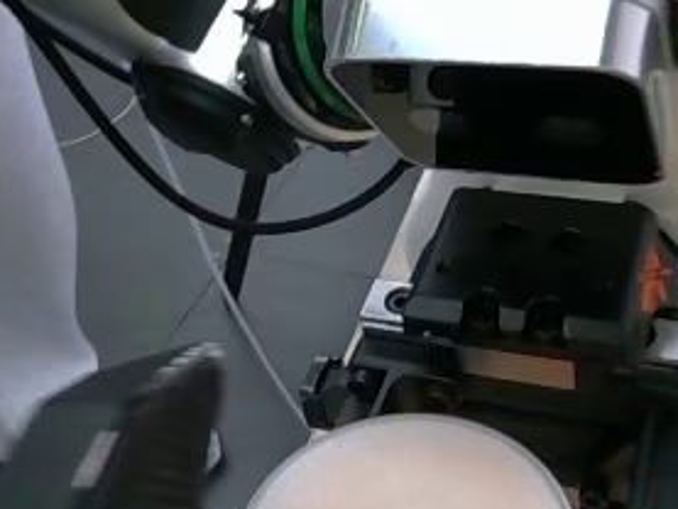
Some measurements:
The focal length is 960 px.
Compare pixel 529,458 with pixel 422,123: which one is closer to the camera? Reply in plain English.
Pixel 529,458, it seems.
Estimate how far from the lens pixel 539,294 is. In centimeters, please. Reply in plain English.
14.7 centimetres or so.
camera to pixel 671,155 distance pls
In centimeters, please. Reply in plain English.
Its depth is about 13.9 centimetres.
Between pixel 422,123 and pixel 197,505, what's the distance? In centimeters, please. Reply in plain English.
6.7 centimetres or so.
